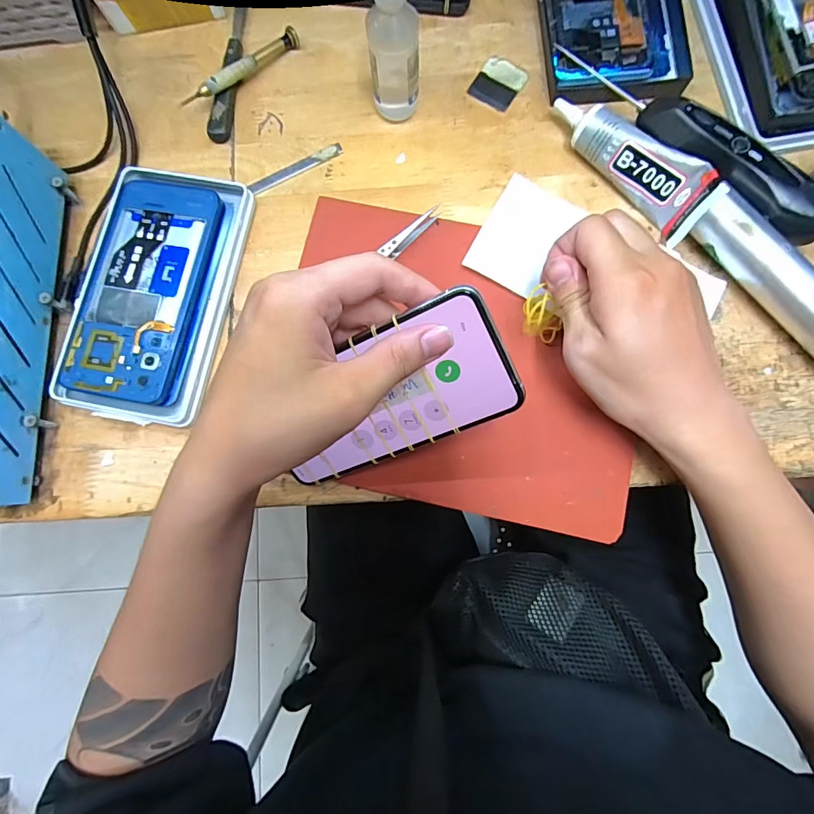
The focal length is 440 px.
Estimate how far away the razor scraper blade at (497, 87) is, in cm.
34.3
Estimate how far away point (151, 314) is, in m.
0.306
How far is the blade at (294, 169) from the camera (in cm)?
33.7
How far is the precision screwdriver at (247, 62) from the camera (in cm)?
33.8
